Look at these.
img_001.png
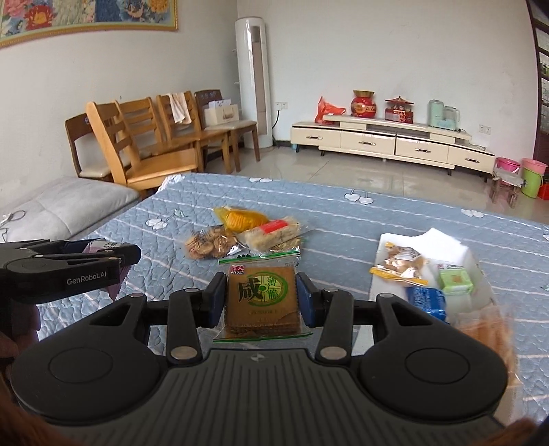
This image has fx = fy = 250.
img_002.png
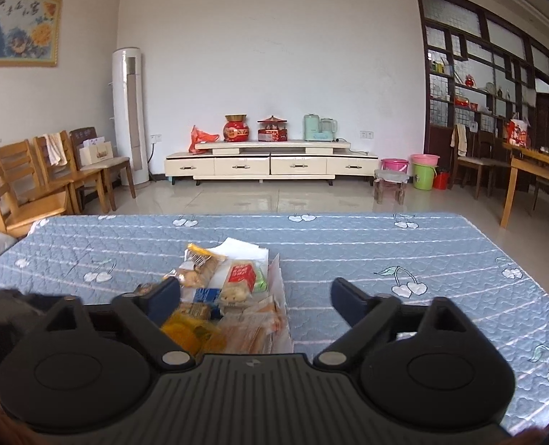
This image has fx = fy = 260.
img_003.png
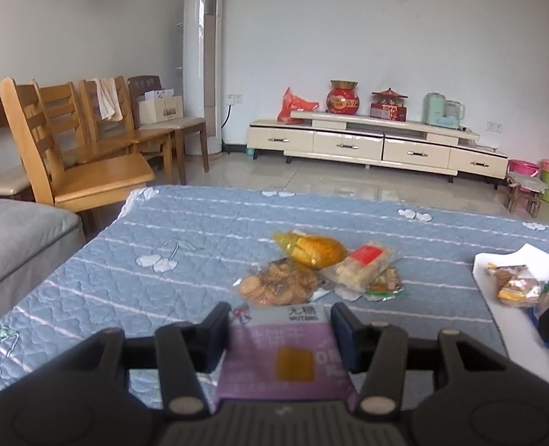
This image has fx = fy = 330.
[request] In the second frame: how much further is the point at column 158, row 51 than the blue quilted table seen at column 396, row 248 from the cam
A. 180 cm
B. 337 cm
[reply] A
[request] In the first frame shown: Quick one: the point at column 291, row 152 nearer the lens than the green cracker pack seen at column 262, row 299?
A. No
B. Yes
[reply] A
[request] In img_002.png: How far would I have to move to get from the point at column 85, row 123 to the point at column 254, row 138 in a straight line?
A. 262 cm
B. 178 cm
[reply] B
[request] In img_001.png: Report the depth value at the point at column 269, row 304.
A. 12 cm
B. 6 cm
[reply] A
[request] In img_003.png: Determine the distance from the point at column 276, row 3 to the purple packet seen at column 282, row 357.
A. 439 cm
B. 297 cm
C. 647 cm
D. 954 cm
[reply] B
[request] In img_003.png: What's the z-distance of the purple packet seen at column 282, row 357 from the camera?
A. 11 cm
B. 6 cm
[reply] A
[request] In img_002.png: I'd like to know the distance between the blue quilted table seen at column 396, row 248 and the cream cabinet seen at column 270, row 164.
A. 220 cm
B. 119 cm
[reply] A
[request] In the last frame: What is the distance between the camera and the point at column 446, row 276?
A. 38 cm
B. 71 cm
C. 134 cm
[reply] A
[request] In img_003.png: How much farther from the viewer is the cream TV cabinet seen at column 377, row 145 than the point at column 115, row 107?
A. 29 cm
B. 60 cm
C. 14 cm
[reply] B
